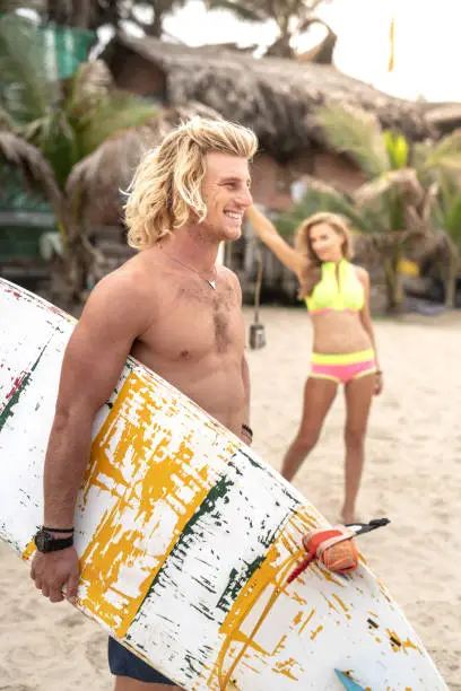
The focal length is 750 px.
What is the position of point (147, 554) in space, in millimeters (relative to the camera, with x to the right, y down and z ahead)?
(-180, 455, 1631)

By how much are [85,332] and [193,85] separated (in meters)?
12.9

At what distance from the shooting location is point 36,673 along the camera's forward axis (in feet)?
8.87

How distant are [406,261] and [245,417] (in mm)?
14805

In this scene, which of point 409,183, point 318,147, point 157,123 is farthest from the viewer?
point 318,147

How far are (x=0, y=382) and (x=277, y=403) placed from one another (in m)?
5.34

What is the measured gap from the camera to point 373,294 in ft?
50.8

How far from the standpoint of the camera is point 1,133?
10.2 metres

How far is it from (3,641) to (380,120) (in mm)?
14905

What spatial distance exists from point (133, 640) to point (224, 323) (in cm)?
76

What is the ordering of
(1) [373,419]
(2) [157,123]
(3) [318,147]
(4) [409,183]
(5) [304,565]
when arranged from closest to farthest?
1. (5) [304,565]
2. (1) [373,419]
3. (2) [157,123]
4. (4) [409,183]
5. (3) [318,147]

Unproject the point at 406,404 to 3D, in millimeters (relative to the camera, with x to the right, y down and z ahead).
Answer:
(1688, 570, 7211)

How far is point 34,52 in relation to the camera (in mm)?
11367

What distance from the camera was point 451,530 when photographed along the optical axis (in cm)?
411

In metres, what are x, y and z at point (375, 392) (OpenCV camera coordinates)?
(0.81, 0.26, 4.20)

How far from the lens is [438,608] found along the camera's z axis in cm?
326

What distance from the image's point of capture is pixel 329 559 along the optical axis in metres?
1.57

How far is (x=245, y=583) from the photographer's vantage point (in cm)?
161

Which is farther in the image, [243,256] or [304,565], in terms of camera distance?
[243,256]

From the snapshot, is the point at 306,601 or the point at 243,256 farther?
the point at 243,256

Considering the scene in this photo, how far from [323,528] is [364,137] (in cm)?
1282

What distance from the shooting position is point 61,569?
1.64 meters

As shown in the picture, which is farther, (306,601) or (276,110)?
(276,110)
